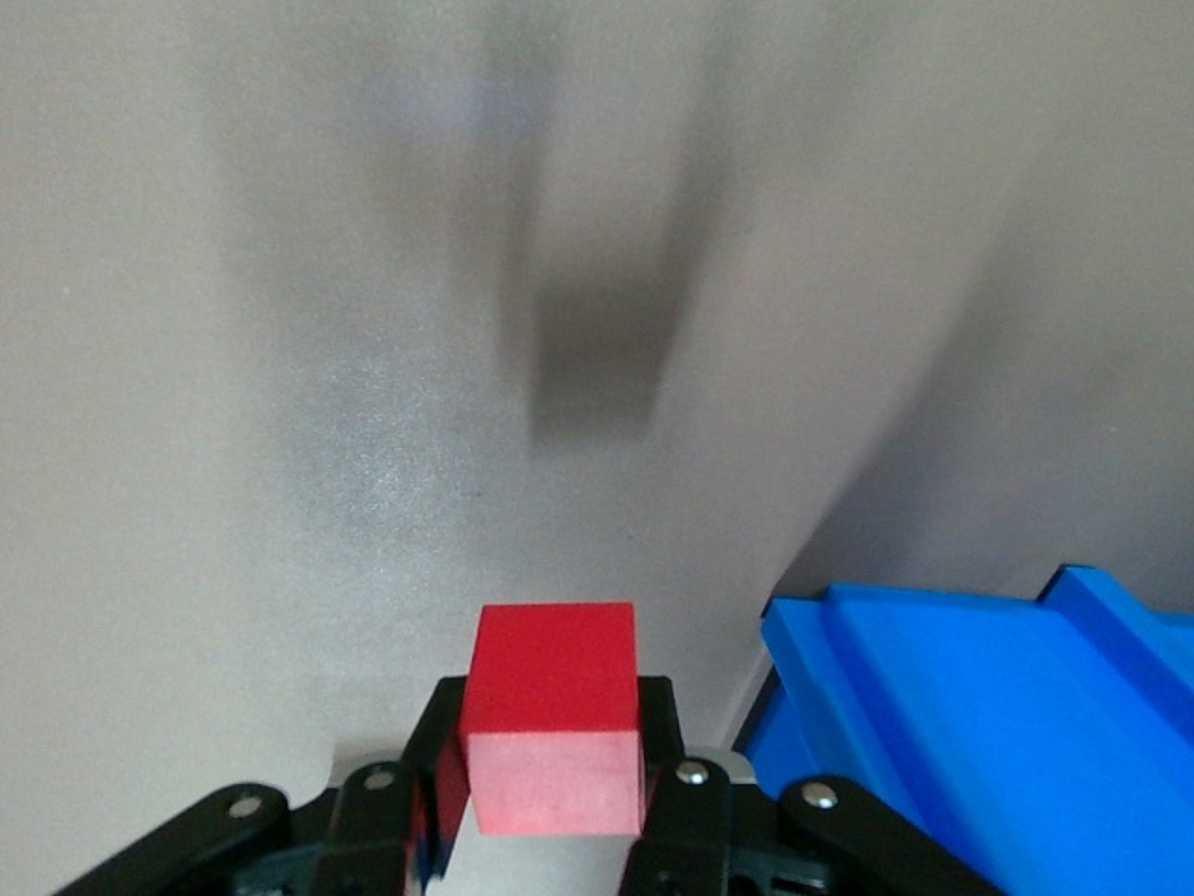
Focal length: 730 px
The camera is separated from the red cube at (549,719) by 13.9 centimetres.
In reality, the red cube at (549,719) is 3.4 centimetres wide.
